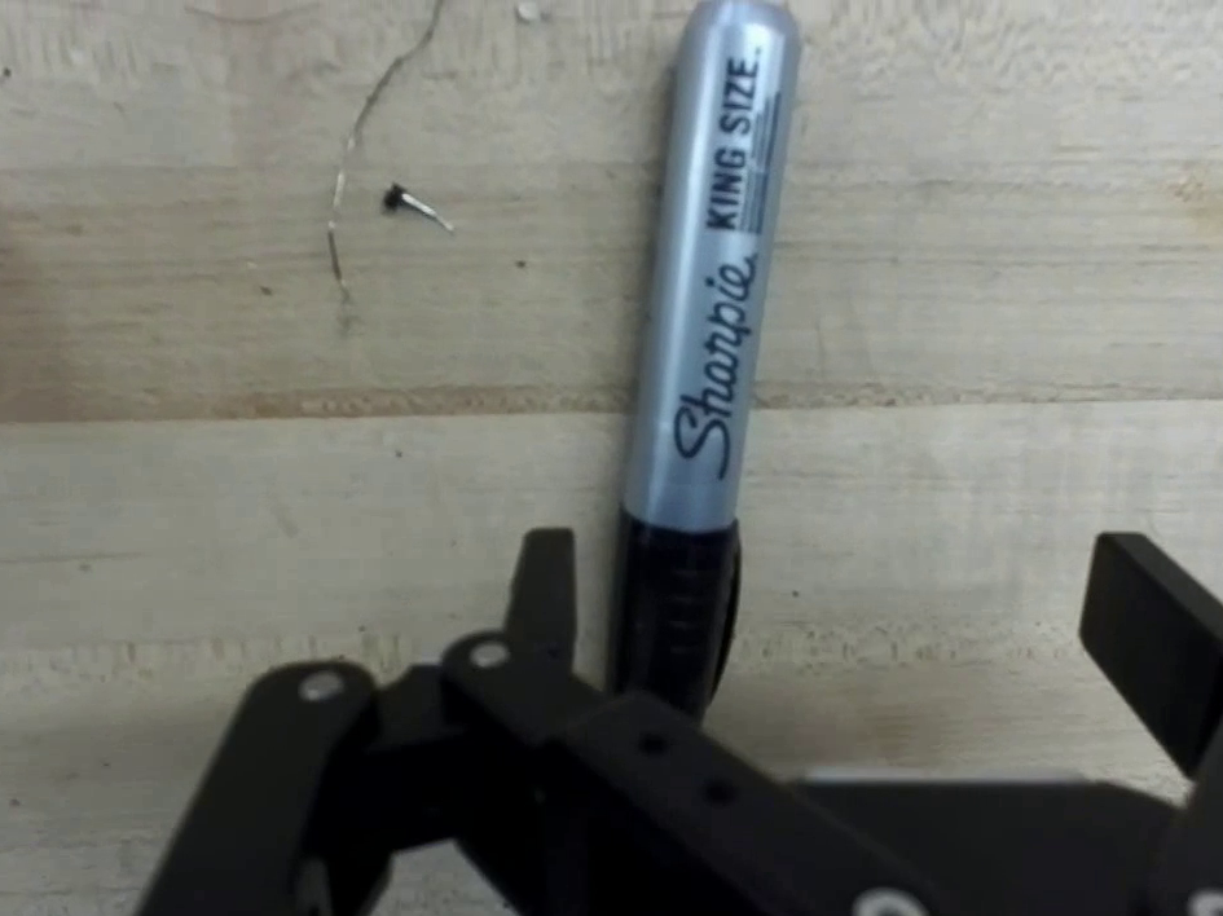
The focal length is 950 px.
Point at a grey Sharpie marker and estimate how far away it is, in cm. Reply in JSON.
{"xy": [738, 49], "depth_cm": 15.4}
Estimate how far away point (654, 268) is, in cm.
16.9
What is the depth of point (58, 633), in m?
0.192
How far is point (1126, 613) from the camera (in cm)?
14.6
